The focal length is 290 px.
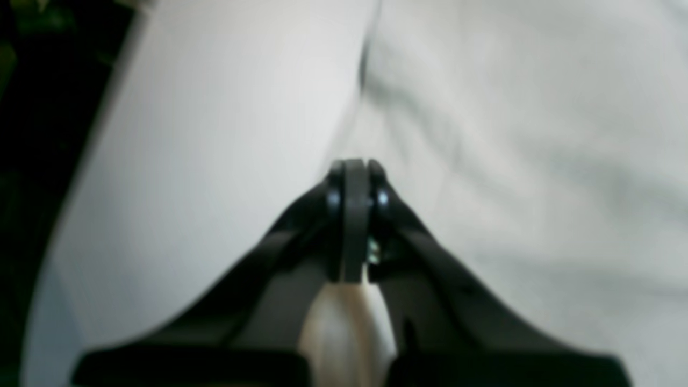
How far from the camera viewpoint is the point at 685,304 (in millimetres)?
155

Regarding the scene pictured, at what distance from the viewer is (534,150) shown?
0.569 feet

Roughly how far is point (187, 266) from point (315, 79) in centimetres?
15.2

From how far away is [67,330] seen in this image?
20.2cm

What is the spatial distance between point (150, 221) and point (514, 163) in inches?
9.47

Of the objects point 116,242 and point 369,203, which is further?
point 116,242

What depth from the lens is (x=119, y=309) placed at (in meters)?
0.198

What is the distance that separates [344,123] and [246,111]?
6.9 cm

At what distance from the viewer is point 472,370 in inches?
1.53

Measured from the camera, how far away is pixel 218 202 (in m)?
0.196

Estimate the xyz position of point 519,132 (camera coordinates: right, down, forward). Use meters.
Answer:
(0.102, -0.039, 0.176)

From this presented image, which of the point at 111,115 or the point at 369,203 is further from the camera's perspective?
the point at 111,115

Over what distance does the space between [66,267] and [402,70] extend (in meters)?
0.272

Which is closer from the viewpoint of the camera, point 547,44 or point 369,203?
point 369,203

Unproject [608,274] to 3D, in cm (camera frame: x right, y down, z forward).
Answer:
(14.5, 4.4, 16.2)

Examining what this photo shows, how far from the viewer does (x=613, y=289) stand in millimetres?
161

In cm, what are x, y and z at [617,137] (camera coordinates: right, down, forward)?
(15.6, -3.4, 16.8)

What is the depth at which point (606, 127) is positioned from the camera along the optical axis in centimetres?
16.9

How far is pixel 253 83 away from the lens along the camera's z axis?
0.659ft

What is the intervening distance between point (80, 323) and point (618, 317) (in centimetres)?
34.1

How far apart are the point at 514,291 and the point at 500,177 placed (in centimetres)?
6.7
